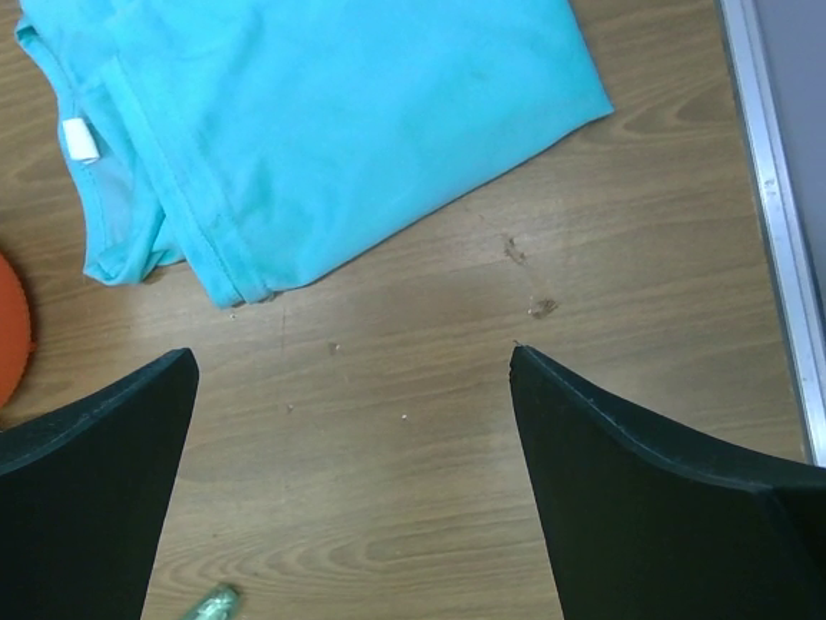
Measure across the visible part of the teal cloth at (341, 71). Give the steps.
Actual size ≈ 29.5 cm
Edges: (98, 143), (569, 5)
Size in the image = √((569 − 98)² + (143 − 5)²) = 491 px
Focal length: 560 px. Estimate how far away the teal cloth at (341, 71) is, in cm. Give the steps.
Distance = focal length × actual size ÷ size in the image = 560 × 29.5 ÷ 491 = 33.6 cm
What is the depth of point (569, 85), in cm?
29.8
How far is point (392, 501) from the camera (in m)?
0.336
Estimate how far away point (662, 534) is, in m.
0.071
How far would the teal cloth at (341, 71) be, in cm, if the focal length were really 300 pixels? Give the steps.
Distance = focal length × actual size ÷ size in the image = 300 × 29.5 ÷ 491 = 18.0 cm
